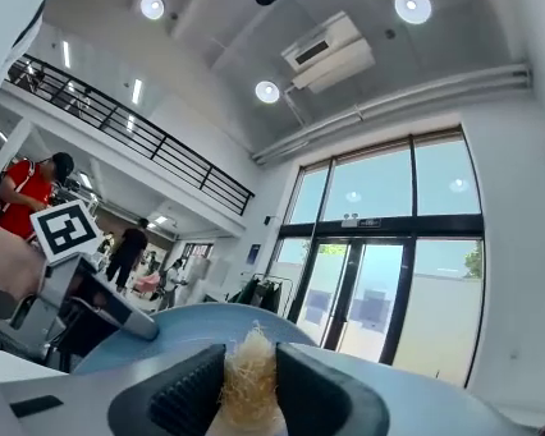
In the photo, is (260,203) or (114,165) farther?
(260,203)

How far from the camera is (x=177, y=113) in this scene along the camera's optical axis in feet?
14.624

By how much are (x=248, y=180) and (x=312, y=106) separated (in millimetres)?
2541

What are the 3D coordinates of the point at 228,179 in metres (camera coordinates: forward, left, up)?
(5.040, 1.151, 1.034)

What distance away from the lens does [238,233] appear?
4729 millimetres

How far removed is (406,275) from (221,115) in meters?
5.266

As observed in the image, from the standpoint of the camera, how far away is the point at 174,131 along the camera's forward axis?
14.389 feet

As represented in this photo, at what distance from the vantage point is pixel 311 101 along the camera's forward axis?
378.0cm

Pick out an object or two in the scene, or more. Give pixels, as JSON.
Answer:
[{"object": "sponge", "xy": [251, 391]}, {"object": "plate", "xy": [169, 335]}]

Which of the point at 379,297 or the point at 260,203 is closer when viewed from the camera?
the point at 379,297

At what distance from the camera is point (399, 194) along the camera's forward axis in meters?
2.793

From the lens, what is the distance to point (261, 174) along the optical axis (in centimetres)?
552.2

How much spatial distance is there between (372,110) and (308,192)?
6.700 ft

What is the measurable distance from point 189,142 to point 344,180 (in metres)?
3.790

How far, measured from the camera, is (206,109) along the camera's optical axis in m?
4.712

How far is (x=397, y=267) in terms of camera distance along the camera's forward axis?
228.8cm

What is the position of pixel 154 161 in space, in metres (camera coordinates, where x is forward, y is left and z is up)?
(3.742, 2.527, 1.302)

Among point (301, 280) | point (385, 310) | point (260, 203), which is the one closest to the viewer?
point (385, 310)
